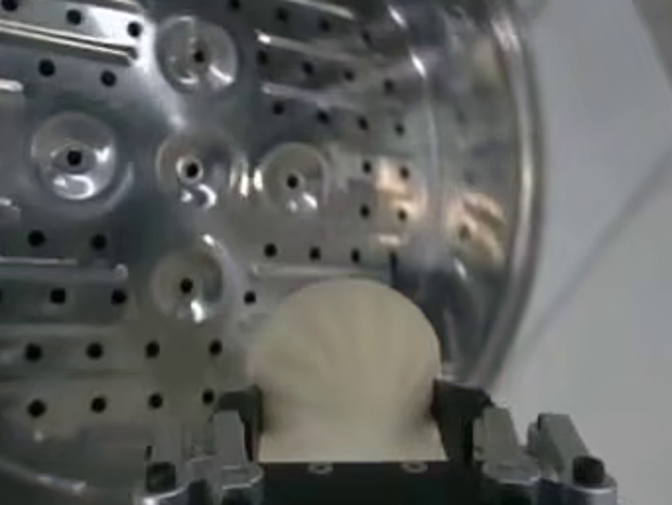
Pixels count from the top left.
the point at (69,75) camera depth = 265 mm.
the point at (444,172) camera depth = 343 mm.
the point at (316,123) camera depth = 323 mm.
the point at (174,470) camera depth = 155 mm.
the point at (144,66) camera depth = 281 mm.
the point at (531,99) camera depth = 308 mm.
